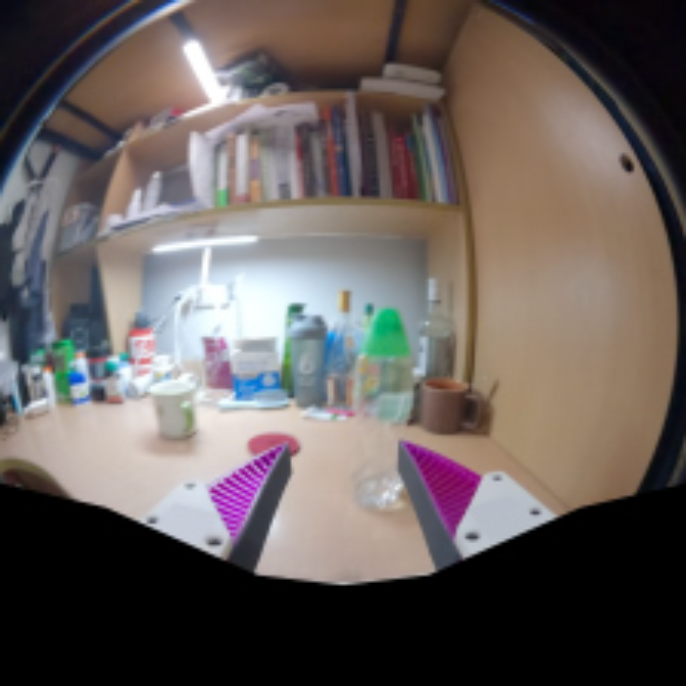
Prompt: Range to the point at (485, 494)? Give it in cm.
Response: Somewhere near 8.1 cm.

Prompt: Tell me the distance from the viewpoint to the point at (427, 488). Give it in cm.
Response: It's about 9.9 cm away.

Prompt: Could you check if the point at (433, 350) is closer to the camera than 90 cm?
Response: yes

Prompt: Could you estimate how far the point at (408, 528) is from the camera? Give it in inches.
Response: 9.0 in from the camera.

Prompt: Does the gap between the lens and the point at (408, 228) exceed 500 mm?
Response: yes

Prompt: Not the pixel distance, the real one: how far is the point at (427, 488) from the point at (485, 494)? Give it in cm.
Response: roughly 2.7 cm

